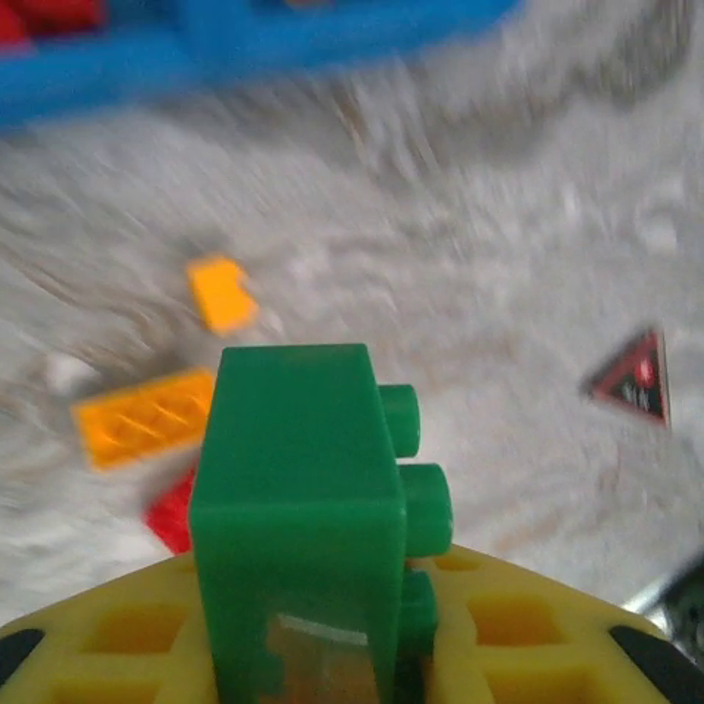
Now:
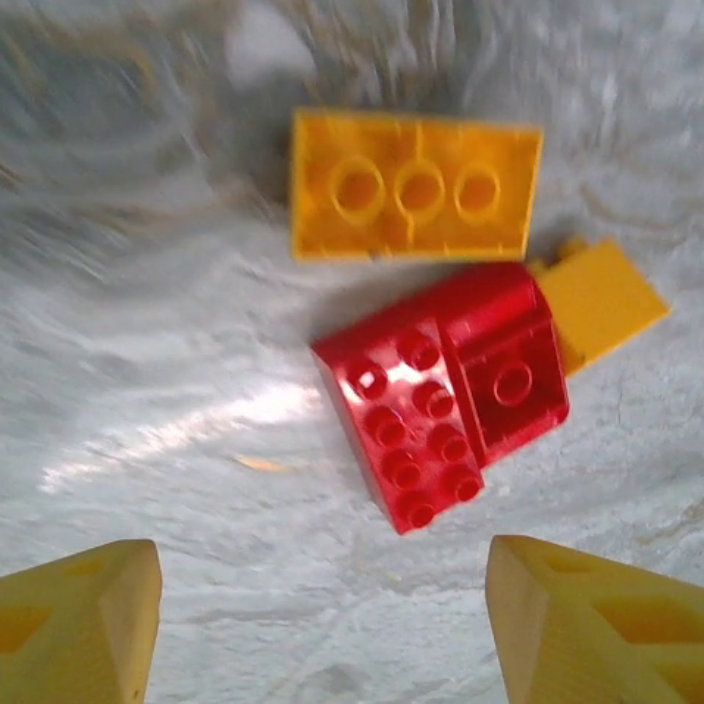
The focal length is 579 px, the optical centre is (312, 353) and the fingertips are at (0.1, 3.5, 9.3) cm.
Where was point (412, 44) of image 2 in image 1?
[147, 345]
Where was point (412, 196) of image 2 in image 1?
[157, 422]
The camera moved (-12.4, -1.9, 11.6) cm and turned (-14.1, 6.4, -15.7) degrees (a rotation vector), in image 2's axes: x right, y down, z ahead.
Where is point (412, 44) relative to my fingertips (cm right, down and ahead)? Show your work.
Same point in image 1: (147, 345)
Lens distortion: small
Corrected for the turn = (147, 345) rotated by (14.1, -6.4, 15.7) degrees = (95, 139)
Parallax in x = 95 - 412 = -317 px
Pixels from centre = 95 - 312 = -217 px
Depth = (focal length × move right - pixels from centre × move ahead) / parallax = (579 × (-12.4) - (-217) × 11.6) / (-317) = (-7179.6 - (-2517.2)) / (-317) = -4662.4 / (-317) = 14.7 cm
Right of the camera = (x - centre x) × depth / focal length = (412 - 312) × 14.7 / 579 = 2.5 cm
Down from the camera = (y - centre y) × depth / focal length = (44 - 353) × 14.7 / 579 = -7.8 cm
Offset = (right, down, depth) - fingertips = (2.5, -7.8, 14.7) - (0.1, 3.5, 9.3) = (2.4, -11.3, 5.4) cm
Between the fingers? no
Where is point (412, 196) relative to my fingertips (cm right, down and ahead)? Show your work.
Same point in image 1: (157, 422)
Lens distortion: small
Corrected for the turn = (157, 422) rotated by (14.1, -6.4, 15.7) degrees = (90, 224)
Parallax in x = 90 - 412 = -322 px
Pixels from centre = 90 - 312 = -222 px
Depth = (focal length × move right - pixels from centre × move ahead) / parallax = (579 × (-12.4) - (-222) × 11.6) / (-322) = (-7179.6 - (-2575.2)) / (-322) = -4604.4 / (-322) = 14.3 cm
Right of the camera = (x - centre x) × depth / focal length = (412 - 312) × 14.3 / 579 = 2.5 cm
Down from the camera = (y - centre y) × depth / focal length = (196 - 353) × 14.3 / 579 = -3.9 cm
Offset = (right, down, depth) - fingertips = (2.5, -3.9, 14.3) - (0.1, 3.5, 9.3) = (2.4, -7.4, 5.0) cm
Between the fingers? no
